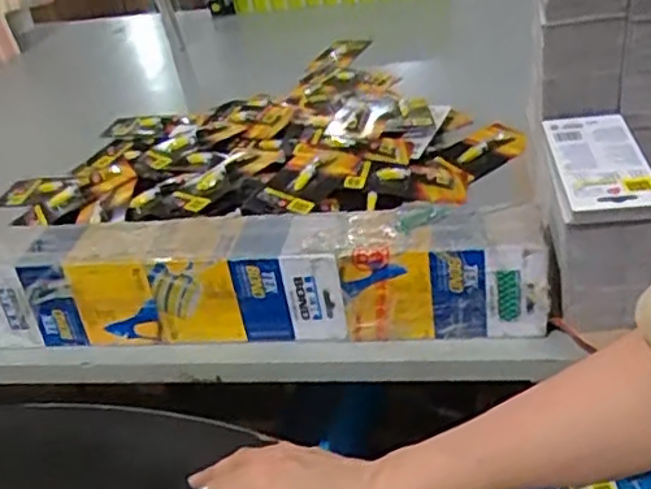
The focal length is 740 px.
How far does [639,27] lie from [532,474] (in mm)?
427

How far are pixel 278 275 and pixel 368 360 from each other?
10.6 centimetres

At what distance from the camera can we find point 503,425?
42.9 centimetres

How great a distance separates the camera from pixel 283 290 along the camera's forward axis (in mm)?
637

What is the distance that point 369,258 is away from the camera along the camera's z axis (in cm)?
61.1

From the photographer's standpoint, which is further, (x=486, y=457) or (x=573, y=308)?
(x=573, y=308)

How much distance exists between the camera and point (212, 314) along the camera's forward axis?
67.3 centimetres

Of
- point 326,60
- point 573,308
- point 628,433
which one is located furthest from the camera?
point 326,60

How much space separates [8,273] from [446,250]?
1.292 feet

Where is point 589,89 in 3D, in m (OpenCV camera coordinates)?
(0.244, -0.144, 0.678)

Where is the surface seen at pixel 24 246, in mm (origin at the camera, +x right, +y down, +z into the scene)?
(-283, 2, 710)

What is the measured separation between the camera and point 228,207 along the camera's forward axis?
2.786 ft

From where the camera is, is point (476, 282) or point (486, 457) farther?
point (476, 282)

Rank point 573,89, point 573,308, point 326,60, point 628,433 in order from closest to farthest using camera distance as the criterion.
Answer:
1. point 628,433
2. point 573,308
3. point 573,89
4. point 326,60

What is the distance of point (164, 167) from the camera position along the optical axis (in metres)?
0.964

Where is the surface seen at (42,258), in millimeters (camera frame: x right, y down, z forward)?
(-255, 12, 681)

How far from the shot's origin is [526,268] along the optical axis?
0.595 m

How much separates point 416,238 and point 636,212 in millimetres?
173

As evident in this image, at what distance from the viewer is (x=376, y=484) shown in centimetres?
43.3

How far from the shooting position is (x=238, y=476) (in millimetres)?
479

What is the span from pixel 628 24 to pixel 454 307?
0.296 metres

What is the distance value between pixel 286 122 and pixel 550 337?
0.527 m

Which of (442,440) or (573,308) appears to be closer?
(442,440)
